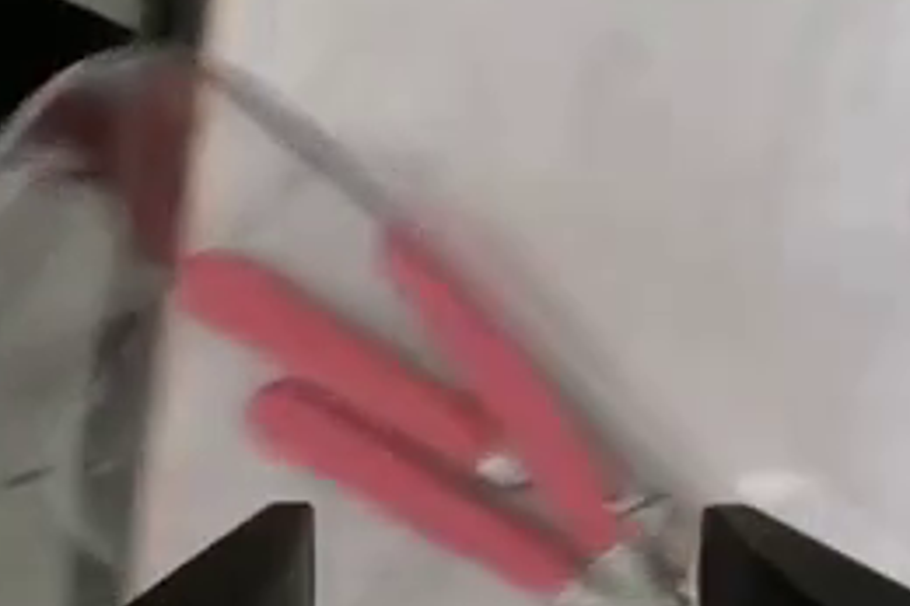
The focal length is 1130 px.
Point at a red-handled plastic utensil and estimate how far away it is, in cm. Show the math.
Pixel: (309, 429)
Edges: (254, 396), (575, 582)
Size in pixels = √((575 − 254)² + (582 − 396)²) = 371 px
Real size ≈ 10.3 cm
Depth = focal length × real size ÷ size in pixels = 1130 × 10.3 ÷ 371 = 31.4 cm
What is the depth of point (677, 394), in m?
0.29
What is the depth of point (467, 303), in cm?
30.0
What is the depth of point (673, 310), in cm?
28.8
